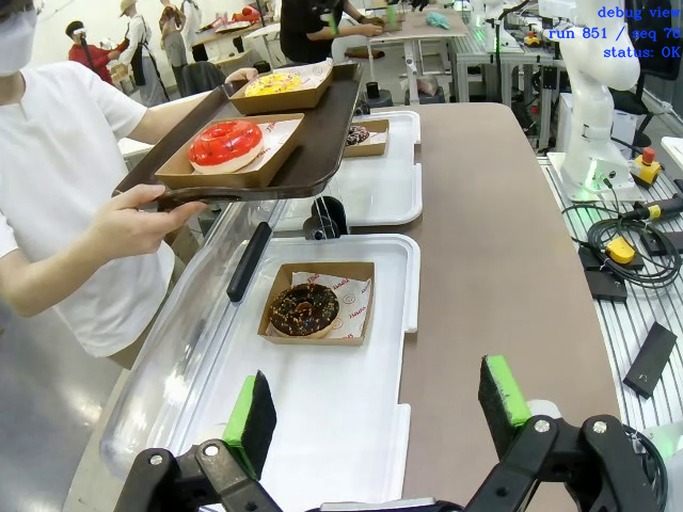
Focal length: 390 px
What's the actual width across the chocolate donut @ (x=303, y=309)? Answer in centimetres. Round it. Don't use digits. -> Nine centimetres
